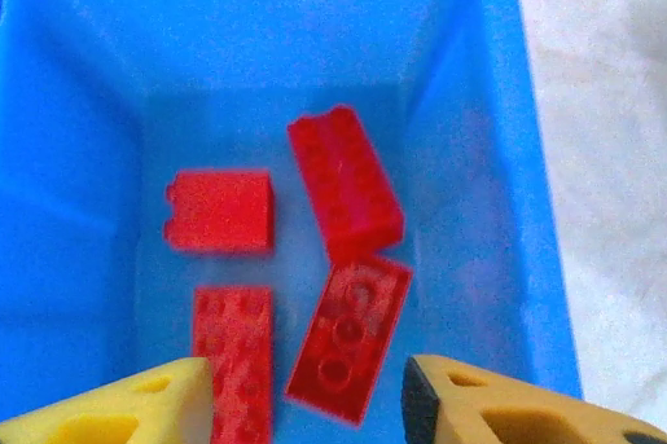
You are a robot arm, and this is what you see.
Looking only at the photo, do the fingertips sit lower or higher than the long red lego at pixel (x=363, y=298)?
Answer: Lower
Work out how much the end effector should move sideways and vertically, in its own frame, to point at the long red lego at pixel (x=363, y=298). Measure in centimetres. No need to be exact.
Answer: Right 2 cm, then down 6 cm
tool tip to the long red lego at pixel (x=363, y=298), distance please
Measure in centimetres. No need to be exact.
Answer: 12 cm
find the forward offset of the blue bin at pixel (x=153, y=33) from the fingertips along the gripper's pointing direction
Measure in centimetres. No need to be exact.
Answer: 14 cm
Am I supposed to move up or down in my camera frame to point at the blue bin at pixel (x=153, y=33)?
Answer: Up
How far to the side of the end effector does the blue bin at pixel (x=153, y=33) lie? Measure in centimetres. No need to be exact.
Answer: Left 6 cm
